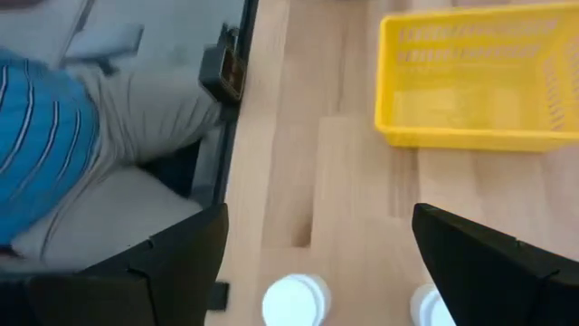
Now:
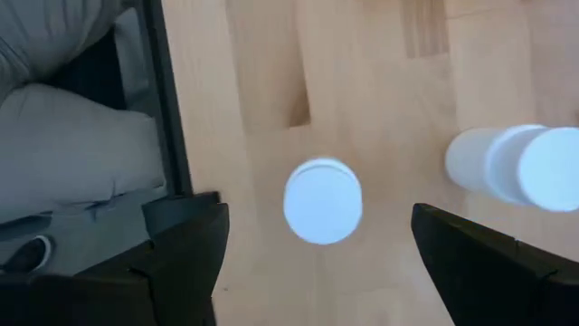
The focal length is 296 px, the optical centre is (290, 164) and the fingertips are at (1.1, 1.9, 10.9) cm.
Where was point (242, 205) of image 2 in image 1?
[244, 297]
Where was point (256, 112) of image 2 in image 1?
[272, 230]
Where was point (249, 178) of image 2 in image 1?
[253, 278]
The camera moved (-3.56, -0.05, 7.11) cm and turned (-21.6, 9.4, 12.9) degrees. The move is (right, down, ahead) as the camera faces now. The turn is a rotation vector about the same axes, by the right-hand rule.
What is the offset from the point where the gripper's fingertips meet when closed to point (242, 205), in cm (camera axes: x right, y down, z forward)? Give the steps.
Match in image 1: (244, 297)
Lens distortion: small
Without the rotation = (244, 297) rotated by (21.6, -9.4, -12.9) degrees = (217, 192)
Parallax in x = 217 - 242 = -25 px
Pixels from centre = 217 - 290 = -73 px
Depth = (focal length · move right - pixels from centre · move ahead) / parallax = (296 · (-3.56) - (-73) · 7.11) / (-25) = (-1053.76 - (-519.03)) / (-25) = -534.73 / (-25) = 21.4 cm
Right of the camera = (x - centre x) · depth / focal length = (242 - 290) · 21.4 / 296 = -3.5 cm
Down from the camera = (y - centre y) · depth / focal length = (205 - 164) · 21.4 / 296 = 3.0 cm
Offset = (right, down, depth) - fingertips = (-3.5, 3.0, 21.4) - (1.1, 1.9, 10.9) = (-4.6, 1.1, 10.5) cm
Between the fingers? no
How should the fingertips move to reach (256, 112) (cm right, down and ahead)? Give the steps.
Match in image 1: (272, 230)
Lens distortion: small
Without the rotation = (272, 230) rotated by (21.6, -9.4, -12.9) degrees = (226, 126)
Parallax in x = 226 - 256 = -30 px
Pixels from centre = 226 - 290 = -64 px
Depth = (focal length · move right - pixels from centre · move ahead) / parallax = (296 · (-3.56) - (-64) · 7.11) / (-30) = (-1053.76 - (-455.04)) / (-30) = -598.72 / (-30) = 20.0 cm
Right of the camera = (x - centre x) · depth / focal length = (256 - 290) · 20.0 / 296 = -2.3 cm
Down from the camera = (y - centre y) · depth / focal length = (112 - 164) · 20.0 / 296 = -3.5 cm
Offset = (right, down, depth) - fingertips = (-2.3, -3.5, 20.0) - (1.1, 1.9, 10.9) = (-3.4, -5.4, 9.1) cm
Between the fingers? no
